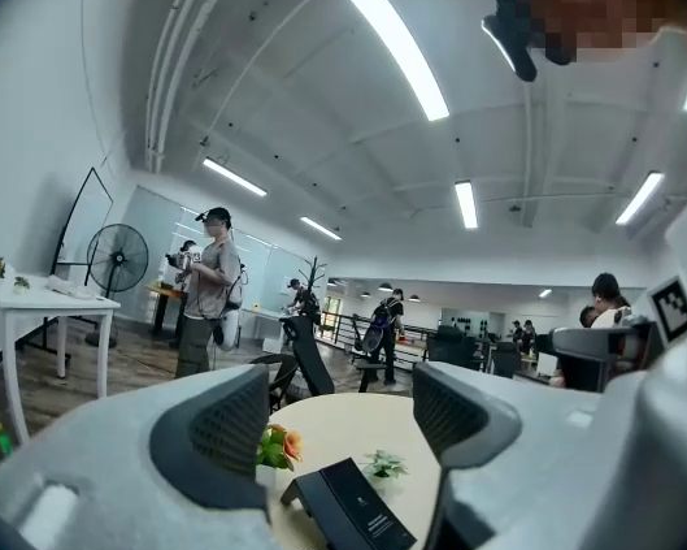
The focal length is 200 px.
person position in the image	(209,288)
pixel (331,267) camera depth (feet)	21
